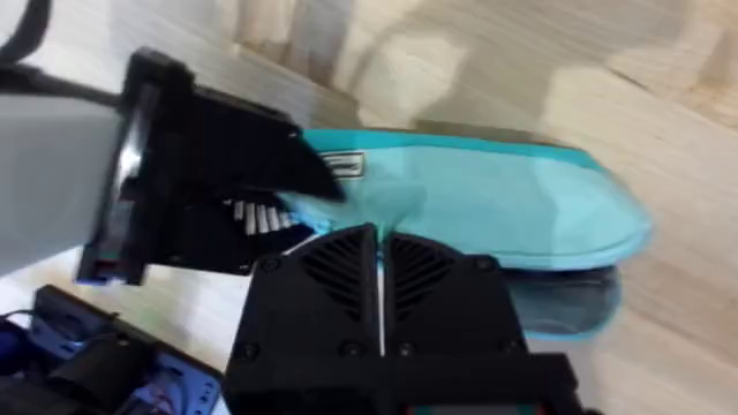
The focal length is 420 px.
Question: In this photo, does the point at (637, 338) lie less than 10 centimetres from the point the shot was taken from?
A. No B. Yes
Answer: A

